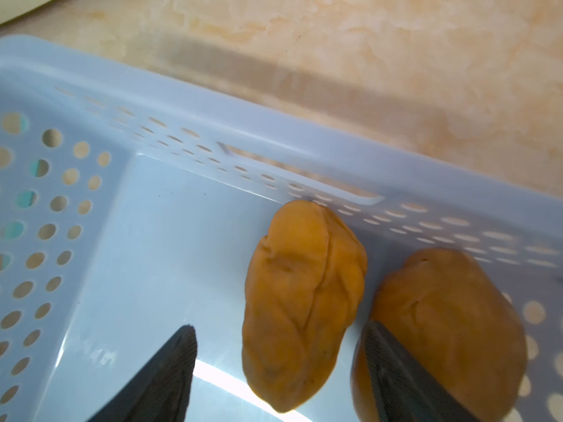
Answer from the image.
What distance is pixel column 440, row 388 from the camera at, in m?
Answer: 0.066
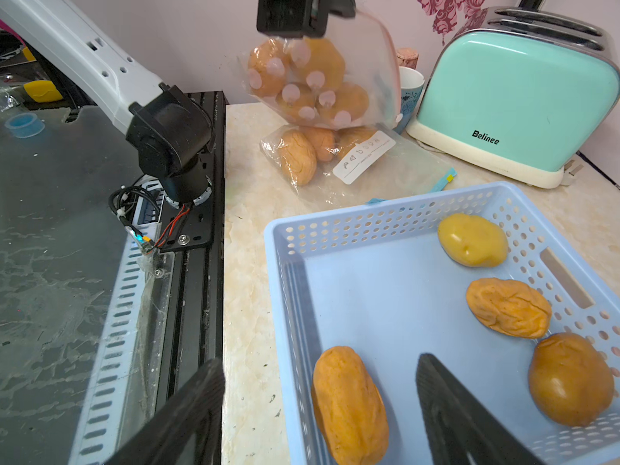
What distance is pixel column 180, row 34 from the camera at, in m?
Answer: 0.535
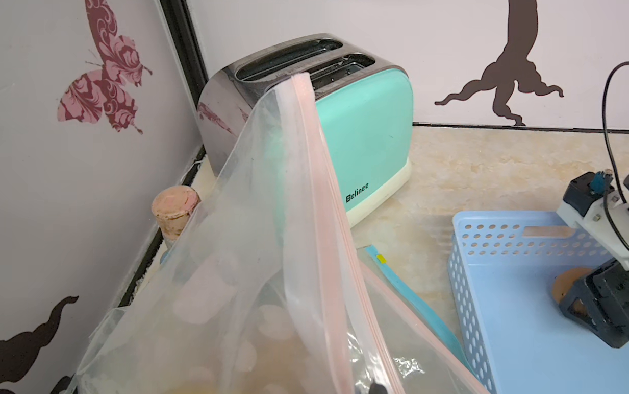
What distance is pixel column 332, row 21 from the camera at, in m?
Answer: 0.599
